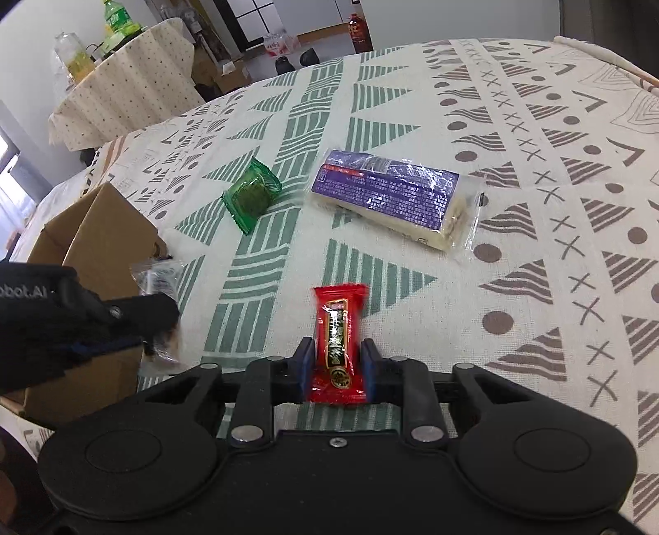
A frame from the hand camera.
Prompt: Find the distance between the spot at pixel (360,303) and the spot at pixel (360,92). [cm]
Response: 28.5 centimetres

Prompt: Compared with the spot at pixel (360,92), is the spot at pixel (393,303) farther from the camera?
Response: Nope

Prompt: What is the direct line distance between the spot at pixel (304,192) and the spot at pixel (189,82) in cm?
Response: 84.5 centimetres

Prompt: Depth to the spot at pixel (189,82), please. [cm]
Response: 74.8 centimetres

Prompt: Say the depth of the spot at pixel (253,132). [cm]
Response: 35.8 centimetres

Prompt: Which one is more distant from the lens: the spot at pixel (360,303) or the spot at pixel (304,192)?
Response: The spot at pixel (304,192)

Prompt: depth of the spot at pixel (518,108)
[cm]
Response: 23.5 centimetres

Prompt: Kindly provide the distance between the spot at pixel (518,108) and the spot at pixel (253,132). [cm]
Response: 31.3 centimetres

